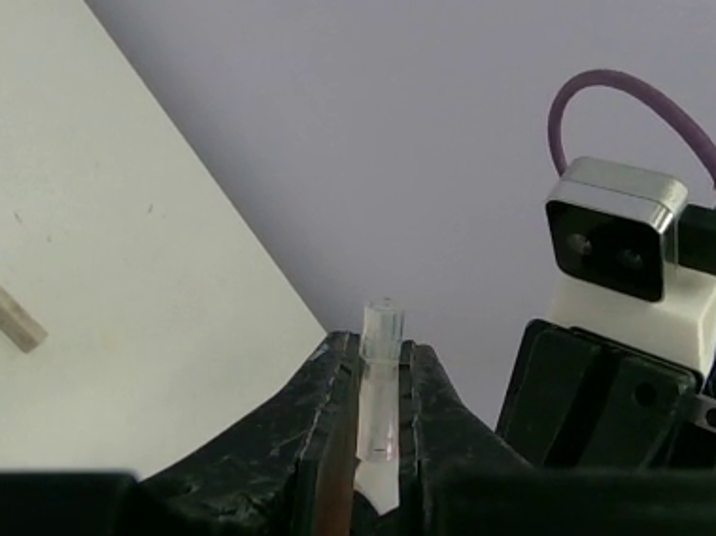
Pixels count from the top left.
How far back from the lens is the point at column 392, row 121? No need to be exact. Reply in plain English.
Maybe 814 millimetres.

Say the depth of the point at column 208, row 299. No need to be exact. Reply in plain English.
Roughly 752 millimetres from the viewpoint.

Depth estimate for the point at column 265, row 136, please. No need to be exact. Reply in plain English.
Depth: 870 millimetres.

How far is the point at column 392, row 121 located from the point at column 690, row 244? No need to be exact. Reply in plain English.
That's roughly 603 millimetres.

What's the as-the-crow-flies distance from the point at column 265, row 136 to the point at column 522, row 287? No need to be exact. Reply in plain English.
They're about 343 millimetres apart.

